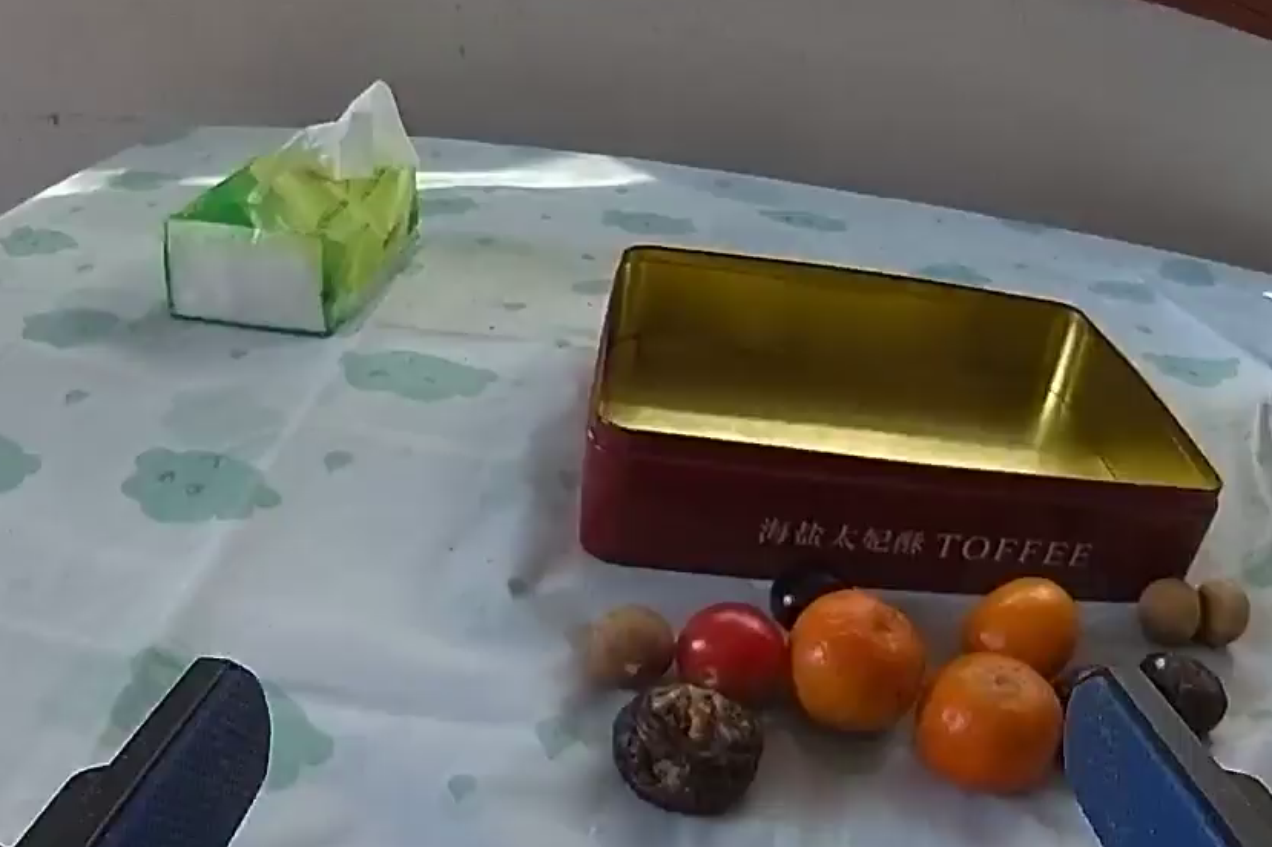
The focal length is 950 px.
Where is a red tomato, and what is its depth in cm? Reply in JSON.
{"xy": [732, 649], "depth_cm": 25.2}
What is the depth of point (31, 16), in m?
0.856
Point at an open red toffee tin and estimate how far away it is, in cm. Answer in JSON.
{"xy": [970, 550], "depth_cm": 31.0}
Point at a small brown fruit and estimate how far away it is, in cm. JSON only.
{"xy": [628, 645], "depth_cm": 25.5}
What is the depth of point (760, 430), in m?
0.407
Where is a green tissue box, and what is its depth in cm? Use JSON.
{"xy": [295, 258], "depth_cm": 42.0}
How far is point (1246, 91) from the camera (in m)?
0.775
